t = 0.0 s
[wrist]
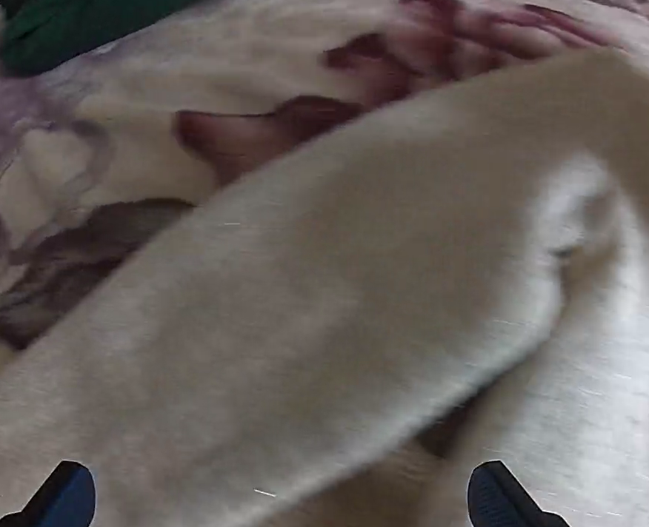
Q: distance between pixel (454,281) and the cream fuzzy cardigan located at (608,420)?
They're about 9.9 centimetres apart.

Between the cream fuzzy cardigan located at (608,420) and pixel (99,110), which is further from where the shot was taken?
Probably pixel (99,110).

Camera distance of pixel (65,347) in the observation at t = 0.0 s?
20.9 centimetres from the camera.

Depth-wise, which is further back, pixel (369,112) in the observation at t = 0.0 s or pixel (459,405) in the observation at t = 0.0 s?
Probably pixel (369,112) in the observation at t = 0.0 s.

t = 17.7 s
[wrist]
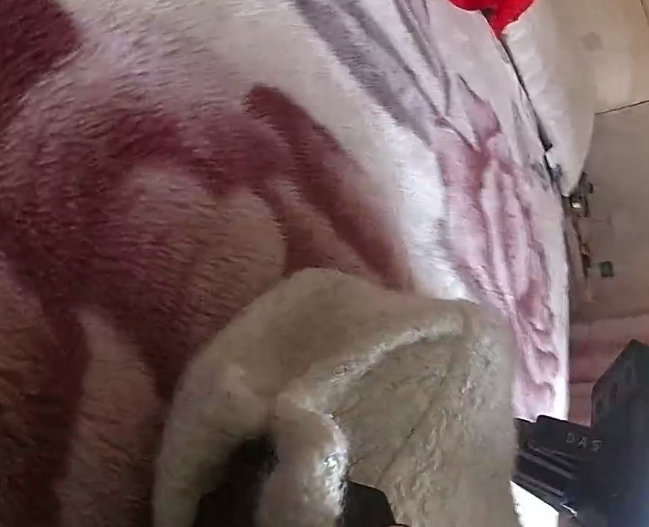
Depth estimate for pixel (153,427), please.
10.2 centimetres, roughly.

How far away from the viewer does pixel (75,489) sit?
About 8.2 centimetres from the camera.

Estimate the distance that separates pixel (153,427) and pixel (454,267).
They're about 27.4 centimetres apart.

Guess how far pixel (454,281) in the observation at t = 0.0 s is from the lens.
Pixel (454,281) in the observation at t = 0.0 s sits about 19.4 centimetres away.

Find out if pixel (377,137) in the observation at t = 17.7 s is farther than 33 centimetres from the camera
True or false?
False

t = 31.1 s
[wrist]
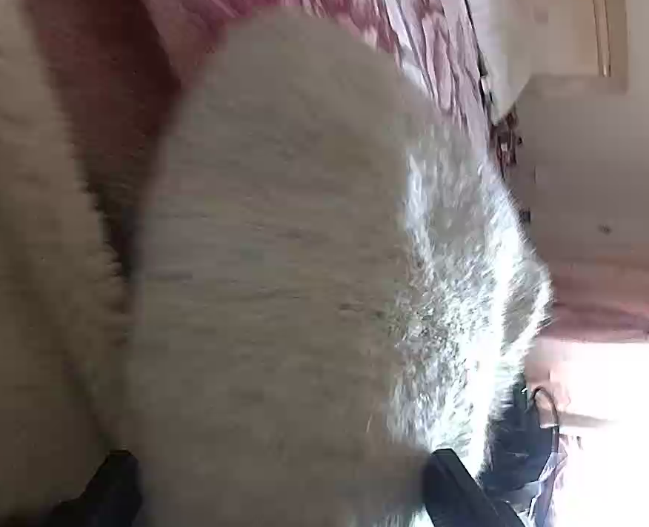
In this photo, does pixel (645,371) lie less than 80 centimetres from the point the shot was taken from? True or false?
False

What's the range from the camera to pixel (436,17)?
The depth is 62.1 centimetres.

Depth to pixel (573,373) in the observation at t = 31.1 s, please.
Around 137.4 centimetres.

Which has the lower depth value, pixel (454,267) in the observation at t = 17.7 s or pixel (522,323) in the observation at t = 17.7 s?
Pretty sure it's pixel (454,267) in the observation at t = 17.7 s.

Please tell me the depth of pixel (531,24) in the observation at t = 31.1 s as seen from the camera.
I'd estimate 121.7 centimetres.

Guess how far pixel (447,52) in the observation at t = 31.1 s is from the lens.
Roughly 67.5 centimetres.

